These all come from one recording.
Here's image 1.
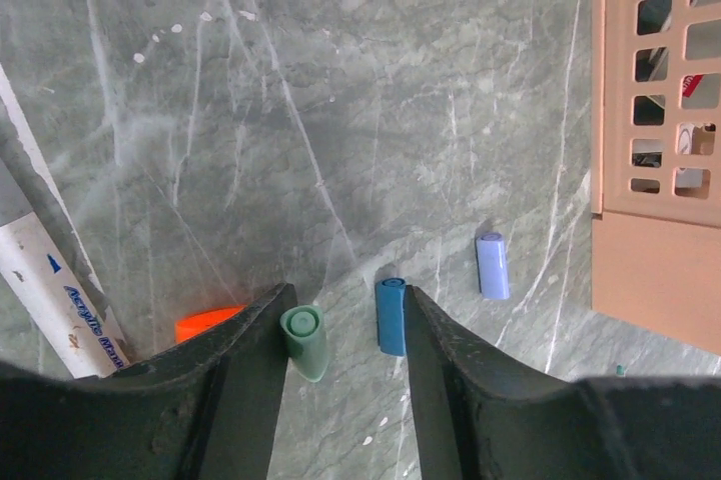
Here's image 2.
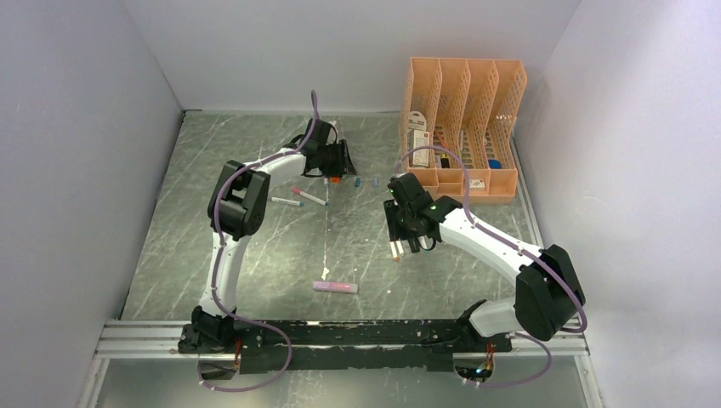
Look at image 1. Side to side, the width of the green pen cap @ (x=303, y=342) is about 1.2 cm.
